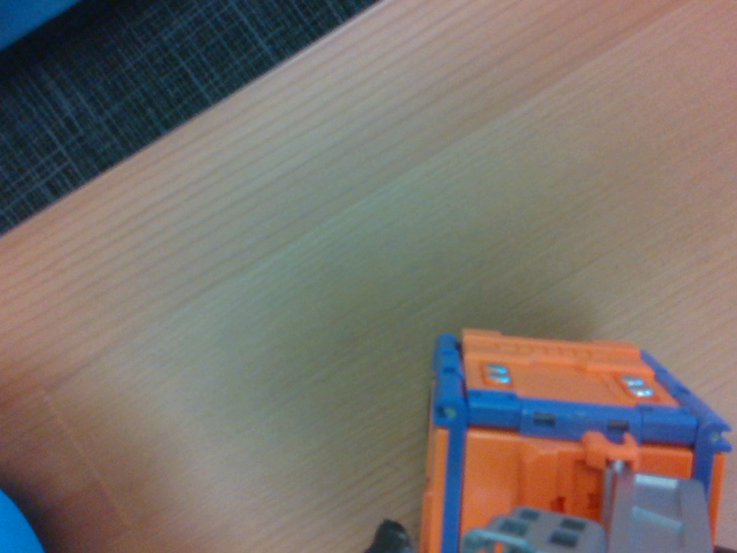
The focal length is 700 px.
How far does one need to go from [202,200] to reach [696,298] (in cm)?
11.7

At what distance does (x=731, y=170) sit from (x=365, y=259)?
8.6cm

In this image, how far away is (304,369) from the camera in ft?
0.540

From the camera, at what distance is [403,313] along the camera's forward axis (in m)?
0.165

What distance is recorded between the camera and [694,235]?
164mm

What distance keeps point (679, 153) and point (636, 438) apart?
0.079 meters

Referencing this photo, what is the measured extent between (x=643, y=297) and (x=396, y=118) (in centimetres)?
7.1

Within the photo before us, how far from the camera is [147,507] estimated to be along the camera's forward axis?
0.166 m

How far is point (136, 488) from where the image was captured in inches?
6.54

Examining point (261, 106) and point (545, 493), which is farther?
point (261, 106)

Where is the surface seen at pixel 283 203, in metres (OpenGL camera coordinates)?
(-0.020, 0.017, -0.164)

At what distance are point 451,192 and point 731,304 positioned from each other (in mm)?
69

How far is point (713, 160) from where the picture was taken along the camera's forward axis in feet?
0.534

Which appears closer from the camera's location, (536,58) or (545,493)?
(545,493)

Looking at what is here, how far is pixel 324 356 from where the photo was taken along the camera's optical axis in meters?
0.164

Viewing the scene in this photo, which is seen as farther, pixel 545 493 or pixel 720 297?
pixel 720 297

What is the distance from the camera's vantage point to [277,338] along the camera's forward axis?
0.164 m

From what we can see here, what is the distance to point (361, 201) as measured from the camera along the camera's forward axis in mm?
164

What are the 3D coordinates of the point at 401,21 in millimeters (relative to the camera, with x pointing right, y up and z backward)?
(8, 59, -164)

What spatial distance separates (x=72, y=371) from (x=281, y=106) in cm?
7.8

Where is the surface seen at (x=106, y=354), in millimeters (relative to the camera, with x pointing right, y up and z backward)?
(-61, -18, -164)
